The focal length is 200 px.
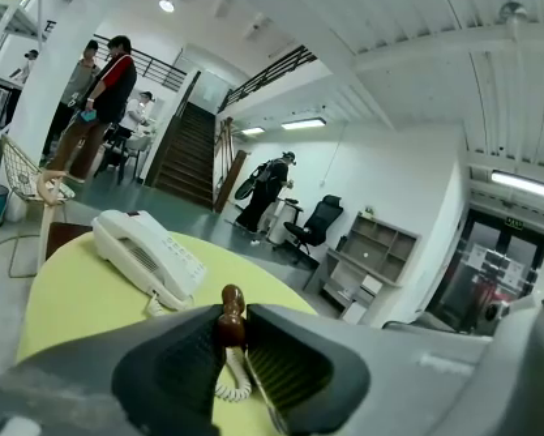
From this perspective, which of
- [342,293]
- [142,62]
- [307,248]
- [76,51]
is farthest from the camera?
[142,62]

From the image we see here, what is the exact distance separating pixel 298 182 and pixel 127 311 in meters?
3.647

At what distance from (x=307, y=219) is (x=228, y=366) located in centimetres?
318.8

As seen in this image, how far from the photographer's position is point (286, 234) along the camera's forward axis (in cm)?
317.9

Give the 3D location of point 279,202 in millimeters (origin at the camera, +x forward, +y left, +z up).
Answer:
(3657, -149, 275)

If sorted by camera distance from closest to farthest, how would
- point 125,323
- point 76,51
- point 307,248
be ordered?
point 125,323 → point 76,51 → point 307,248

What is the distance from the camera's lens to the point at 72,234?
593 mm

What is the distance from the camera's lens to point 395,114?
94.71 inches

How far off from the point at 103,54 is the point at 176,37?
8.472ft

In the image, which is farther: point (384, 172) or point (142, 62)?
point (142, 62)

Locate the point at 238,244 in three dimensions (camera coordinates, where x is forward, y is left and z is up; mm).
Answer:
(2297, 394, -322)

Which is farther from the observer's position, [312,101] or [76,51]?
[312,101]

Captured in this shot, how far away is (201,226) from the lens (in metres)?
2.241

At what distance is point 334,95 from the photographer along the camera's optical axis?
263.1 cm

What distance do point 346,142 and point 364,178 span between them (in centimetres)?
76.0

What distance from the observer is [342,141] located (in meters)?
3.189

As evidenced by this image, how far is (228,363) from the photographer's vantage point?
0.218m

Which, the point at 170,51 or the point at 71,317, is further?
the point at 170,51

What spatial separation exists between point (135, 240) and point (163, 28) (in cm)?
818.9

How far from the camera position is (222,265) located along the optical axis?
51.6 centimetres

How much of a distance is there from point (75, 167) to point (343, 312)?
10.649ft

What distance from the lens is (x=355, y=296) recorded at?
2.069 m

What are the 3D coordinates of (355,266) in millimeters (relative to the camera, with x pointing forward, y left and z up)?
(2344, -1011, -587)
